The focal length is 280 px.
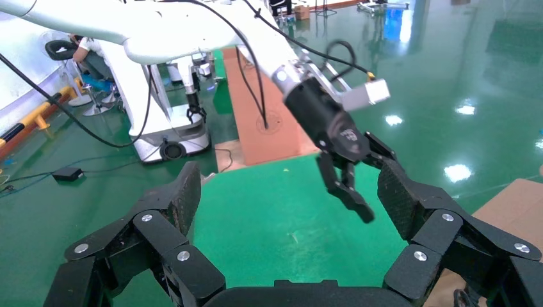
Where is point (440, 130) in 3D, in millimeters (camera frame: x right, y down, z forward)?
(1039, -162, 1728)

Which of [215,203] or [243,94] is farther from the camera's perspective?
[243,94]

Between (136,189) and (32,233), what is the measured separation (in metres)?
0.61

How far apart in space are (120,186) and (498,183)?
2.27 m

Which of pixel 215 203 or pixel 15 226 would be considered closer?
pixel 215 203

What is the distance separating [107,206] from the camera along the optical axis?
1.81 m

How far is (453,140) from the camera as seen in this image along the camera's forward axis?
5.378 ft

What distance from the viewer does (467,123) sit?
1.78 meters

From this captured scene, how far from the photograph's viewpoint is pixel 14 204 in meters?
1.89

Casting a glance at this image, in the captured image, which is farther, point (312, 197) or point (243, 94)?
point (243, 94)

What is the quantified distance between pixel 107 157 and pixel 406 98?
7.930 feet

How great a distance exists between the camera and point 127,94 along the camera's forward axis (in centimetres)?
179.2

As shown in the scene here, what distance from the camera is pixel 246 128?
1630 millimetres

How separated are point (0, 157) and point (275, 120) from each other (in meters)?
2.48

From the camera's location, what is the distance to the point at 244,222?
0.67m

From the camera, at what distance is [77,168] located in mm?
2140

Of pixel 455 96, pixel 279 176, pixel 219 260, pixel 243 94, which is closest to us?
pixel 219 260

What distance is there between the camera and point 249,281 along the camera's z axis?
545mm

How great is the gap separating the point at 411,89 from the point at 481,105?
48.3 cm

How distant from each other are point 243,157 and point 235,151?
103 mm

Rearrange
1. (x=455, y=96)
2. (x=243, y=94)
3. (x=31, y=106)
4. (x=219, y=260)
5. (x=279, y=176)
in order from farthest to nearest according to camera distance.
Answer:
(x=31, y=106)
(x=455, y=96)
(x=243, y=94)
(x=279, y=176)
(x=219, y=260)

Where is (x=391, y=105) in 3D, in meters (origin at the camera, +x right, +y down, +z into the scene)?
(0.853, -0.368, 2.011)

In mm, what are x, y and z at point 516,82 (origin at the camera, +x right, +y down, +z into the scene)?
(1938, -595, 2205)
